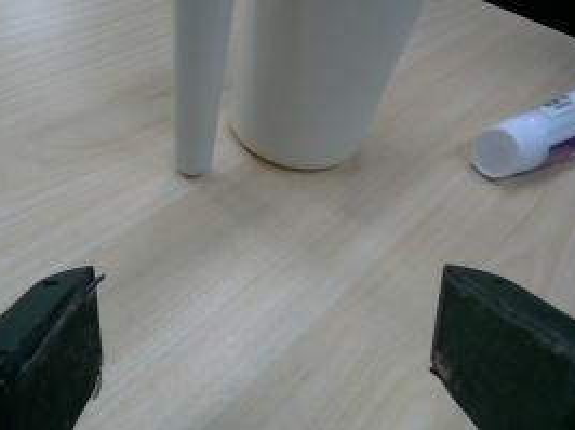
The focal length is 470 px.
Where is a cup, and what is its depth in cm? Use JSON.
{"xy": [318, 76], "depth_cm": 19.2}
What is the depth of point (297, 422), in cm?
14.9
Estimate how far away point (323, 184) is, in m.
0.229
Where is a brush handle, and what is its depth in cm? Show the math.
Position in the image: (199, 87)
Edge pixels: (176, 88), (221, 88)
Span in the image = 221 − 176 = 45 px
True span ≈ 1.8 cm
Depth = focal length × true span / span in the image = 470 × 1.8 / 45 = 18.8 cm
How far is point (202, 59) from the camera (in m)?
0.170
